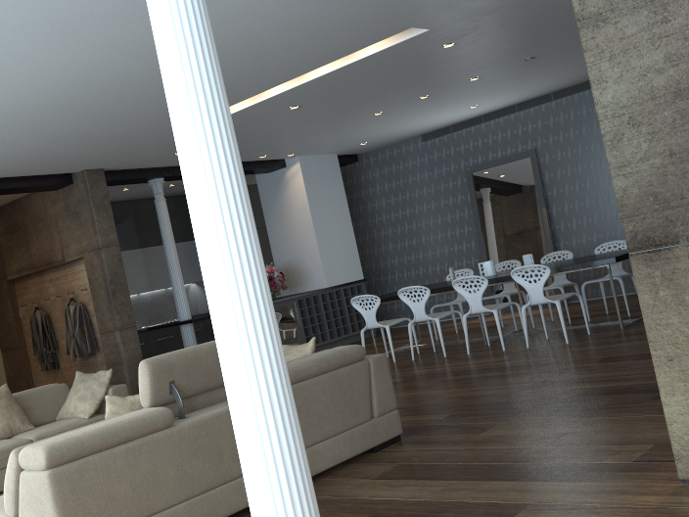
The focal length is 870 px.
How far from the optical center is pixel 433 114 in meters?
12.1

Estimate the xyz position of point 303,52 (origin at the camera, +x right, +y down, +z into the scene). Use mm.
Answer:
(-336, -1698, 7141)

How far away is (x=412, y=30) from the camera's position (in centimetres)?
746

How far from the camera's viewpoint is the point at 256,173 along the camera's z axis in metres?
13.5

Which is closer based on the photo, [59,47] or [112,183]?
[59,47]

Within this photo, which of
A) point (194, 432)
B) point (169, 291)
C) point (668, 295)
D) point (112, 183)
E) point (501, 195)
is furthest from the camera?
point (169, 291)

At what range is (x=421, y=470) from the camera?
193 inches

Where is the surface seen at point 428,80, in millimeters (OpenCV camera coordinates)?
(913, -1948, 9590)

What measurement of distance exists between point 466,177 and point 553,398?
305 inches

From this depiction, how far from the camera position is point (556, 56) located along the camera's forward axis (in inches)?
388

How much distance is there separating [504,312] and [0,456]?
8.33 meters

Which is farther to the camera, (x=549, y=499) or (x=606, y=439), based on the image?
(x=606, y=439)

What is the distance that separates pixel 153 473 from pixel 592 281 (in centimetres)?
698

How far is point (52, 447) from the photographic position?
12.6ft

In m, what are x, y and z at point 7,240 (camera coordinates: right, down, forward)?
(-4.62, -0.25, 11.64)

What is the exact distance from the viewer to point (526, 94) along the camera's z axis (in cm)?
1219

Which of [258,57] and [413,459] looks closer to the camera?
[413,459]

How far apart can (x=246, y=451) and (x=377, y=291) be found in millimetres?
12691

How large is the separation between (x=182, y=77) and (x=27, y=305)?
1028 cm

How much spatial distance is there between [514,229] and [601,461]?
8.90 metres

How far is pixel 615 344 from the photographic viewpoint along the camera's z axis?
8039 mm

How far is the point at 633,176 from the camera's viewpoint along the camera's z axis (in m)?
3.75

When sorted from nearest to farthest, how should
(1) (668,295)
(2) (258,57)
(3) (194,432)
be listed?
(1) (668,295), (3) (194,432), (2) (258,57)
